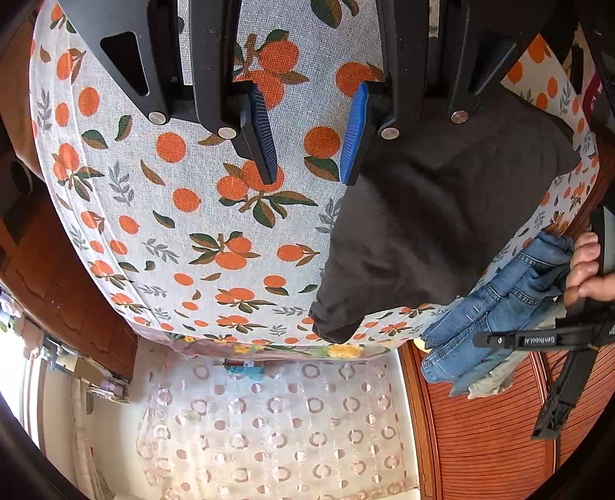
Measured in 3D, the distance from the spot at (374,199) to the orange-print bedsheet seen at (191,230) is 13.7 cm.
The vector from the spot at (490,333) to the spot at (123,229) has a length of 37.9 cm.
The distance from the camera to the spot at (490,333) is 18.6 cm.
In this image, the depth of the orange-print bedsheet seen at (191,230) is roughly 16.9 cm.
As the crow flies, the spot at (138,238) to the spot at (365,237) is 19.1 cm.
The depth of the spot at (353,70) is 10.0 cm.
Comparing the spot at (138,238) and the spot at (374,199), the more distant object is the spot at (138,238).
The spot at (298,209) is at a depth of 16.5 cm.
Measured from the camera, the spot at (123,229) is 16.0 cm away.
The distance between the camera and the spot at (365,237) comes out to 16.0 cm.
